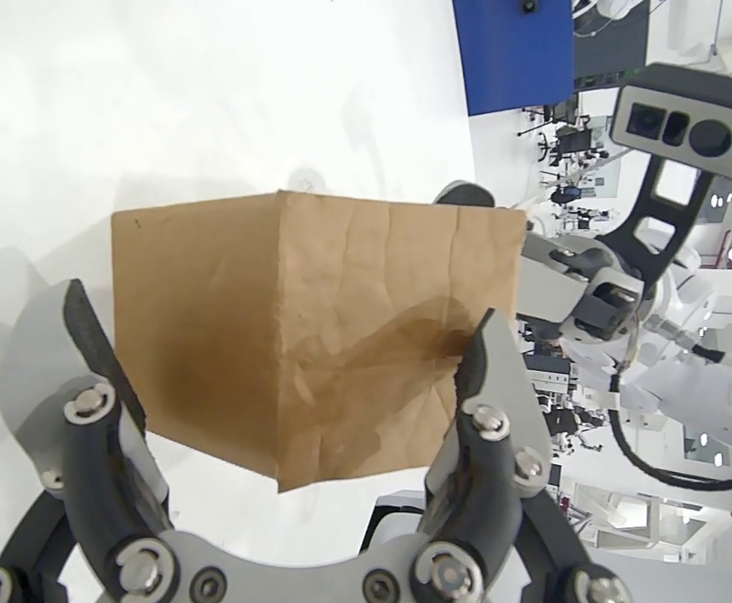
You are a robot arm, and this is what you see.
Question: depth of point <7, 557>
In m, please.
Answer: Depth: 0.062 meters.

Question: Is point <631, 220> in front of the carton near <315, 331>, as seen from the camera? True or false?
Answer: false

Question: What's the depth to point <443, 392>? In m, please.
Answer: Around 0.134 meters.

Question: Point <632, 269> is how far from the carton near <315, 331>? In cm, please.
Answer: 24.0 centimeters

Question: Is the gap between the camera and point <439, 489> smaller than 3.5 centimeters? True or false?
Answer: false

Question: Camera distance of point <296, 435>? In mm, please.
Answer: Roughly 107 millimeters from the viewpoint.

